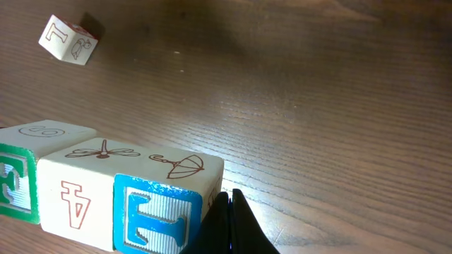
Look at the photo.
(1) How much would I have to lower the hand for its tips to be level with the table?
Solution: I'd estimate 0.114 m.
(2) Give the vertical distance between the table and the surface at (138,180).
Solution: Its height is 0.141 m.
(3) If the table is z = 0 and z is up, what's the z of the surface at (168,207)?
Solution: It's 0.140 m up.
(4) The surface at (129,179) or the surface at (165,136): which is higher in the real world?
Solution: It's the surface at (129,179).
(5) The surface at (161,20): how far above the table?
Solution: Its height is 0.000 m.
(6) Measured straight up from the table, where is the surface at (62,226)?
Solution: Its height is 0.140 m.
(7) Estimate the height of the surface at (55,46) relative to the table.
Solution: Its height is 0.030 m.
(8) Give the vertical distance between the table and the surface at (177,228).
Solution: Its height is 0.139 m.
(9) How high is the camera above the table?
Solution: The camera is at 0.204 m.
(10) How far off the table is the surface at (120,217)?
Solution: It's 0.140 m up.
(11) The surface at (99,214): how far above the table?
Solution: Its height is 0.141 m.
